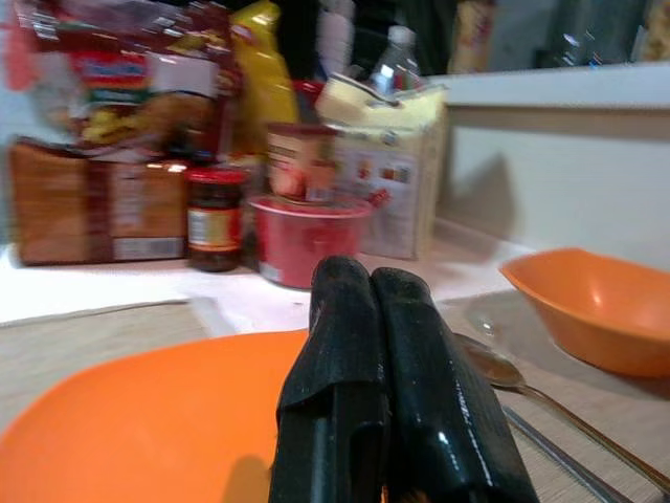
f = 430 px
At what distance from the camera does the spoon at (503, 371) appear? 30.7cm.
Distance from camera: which is greater, the orange bowl at (597, 308) or the point at (231, 272)? The point at (231, 272).
Does the point at (407, 47) appear closer to the camera than the point at (42, 144) in this picture? True or false? False.
